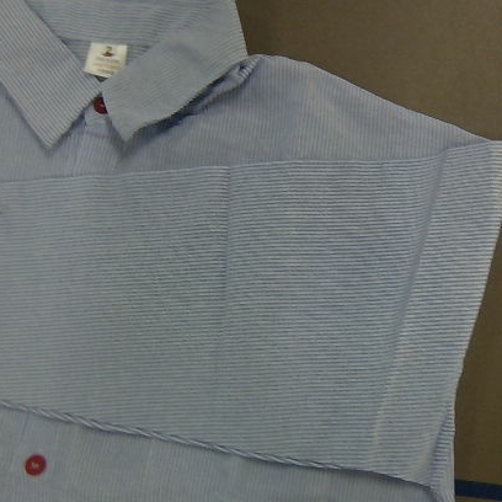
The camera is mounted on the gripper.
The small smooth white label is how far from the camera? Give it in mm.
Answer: 386 millimeters
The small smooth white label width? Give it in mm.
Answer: 26 millimeters
